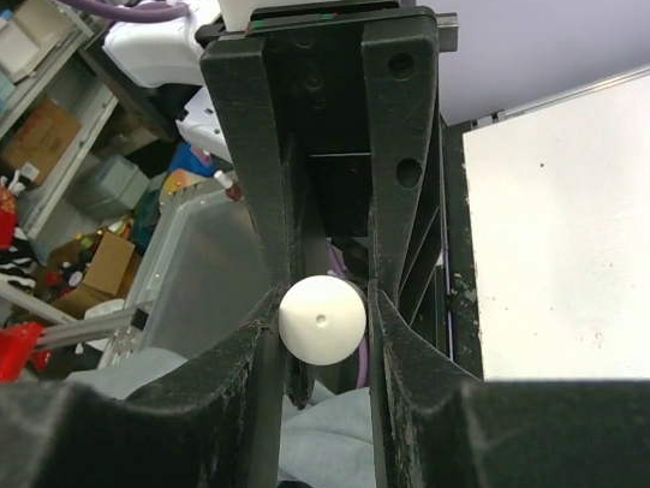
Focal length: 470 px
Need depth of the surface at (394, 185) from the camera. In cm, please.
15.0 cm
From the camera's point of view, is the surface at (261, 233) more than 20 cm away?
No
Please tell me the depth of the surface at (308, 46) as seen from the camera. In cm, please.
14.6 cm
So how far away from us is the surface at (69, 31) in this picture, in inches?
96.4 in
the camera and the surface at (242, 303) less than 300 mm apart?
No
